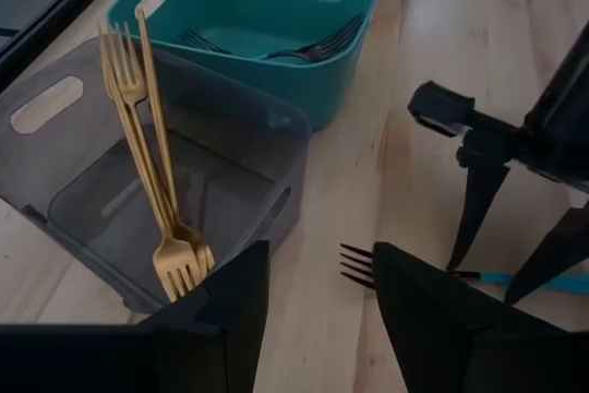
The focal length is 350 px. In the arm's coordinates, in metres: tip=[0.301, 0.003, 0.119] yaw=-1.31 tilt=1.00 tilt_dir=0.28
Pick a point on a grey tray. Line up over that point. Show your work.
Grey tray: at (73, 142)
Spot straight below the gripper: (319, 355)
Error right in the image ~ -0.185 m
Error up in the image ~ 0.149 m
Image right, in the arm's axes = (cos(yaw), sin(yaw)) = (cos(-1.31), sin(-1.31)) = (0.258, -0.966)
Image up, in the arm's axes = (-sin(yaw), cos(yaw)) = (0.966, 0.258)
Move = error right * image right + error up * image up = -0.185 * (0.258, -0.966) + 0.149 * (0.966, 0.258) = (0.096, 0.217) m
New position = tip + move = (0.301, 0.003) + (0.096, 0.217) = (0.397, 0.220) m
Distance to move = sqrt(0.096**2 + 0.217**2) = 0.237 m
Lined up already (within 0.02 m)? 0.237 >= 0.02, so no
